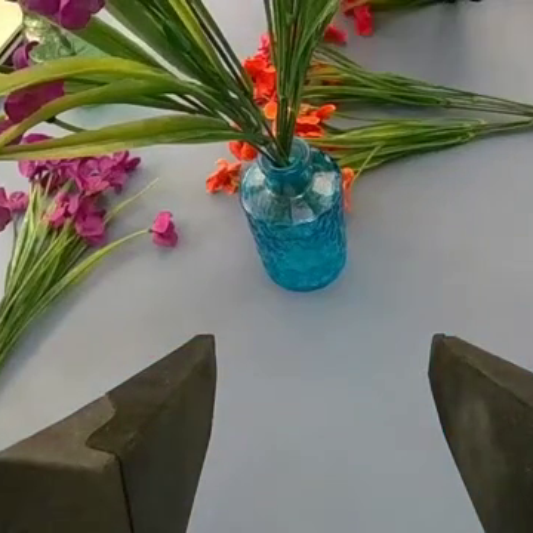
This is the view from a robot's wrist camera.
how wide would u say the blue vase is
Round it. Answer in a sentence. The physical width of the blue vase comes out to 6 cm.
